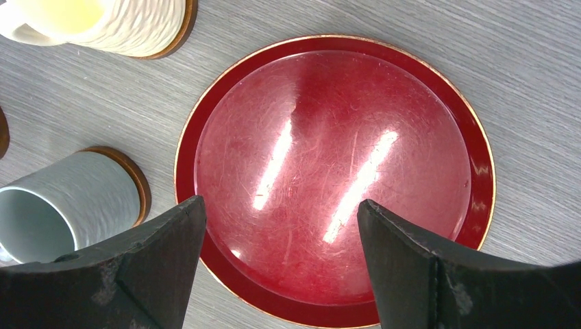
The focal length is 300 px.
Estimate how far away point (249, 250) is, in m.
0.34
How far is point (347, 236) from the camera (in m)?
0.32
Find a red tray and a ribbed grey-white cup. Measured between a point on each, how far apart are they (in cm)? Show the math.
Red tray: pixel (331, 125), depth ≈ 28.4 cm
Ribbed grey-white cup: pixel (69, 205), depth ≈ 25.4 cm
Gap in the image plane ≈ 24.3 cm
Depth gap = 28.4 − 25.4 = 3.0 cm
Total distance = √(gap in the image plane² + depth gap²) = √(24.3² + 3.0²) = 24.5 cm
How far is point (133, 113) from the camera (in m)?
0.32
